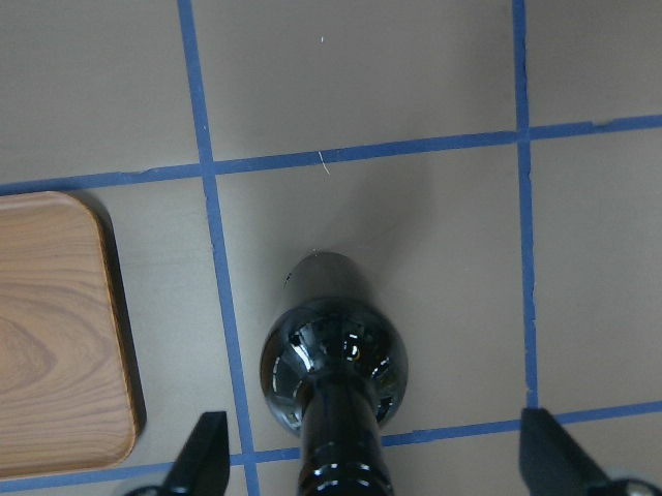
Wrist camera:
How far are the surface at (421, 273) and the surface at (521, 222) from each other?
0.088 metres
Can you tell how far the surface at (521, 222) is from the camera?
0.376 metres
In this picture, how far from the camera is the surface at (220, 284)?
0.374 metres
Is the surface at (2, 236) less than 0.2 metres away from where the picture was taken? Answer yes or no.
No
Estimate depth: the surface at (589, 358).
0.397 metres
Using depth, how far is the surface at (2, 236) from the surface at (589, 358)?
0.474 metres
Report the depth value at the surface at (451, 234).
0.375 metres
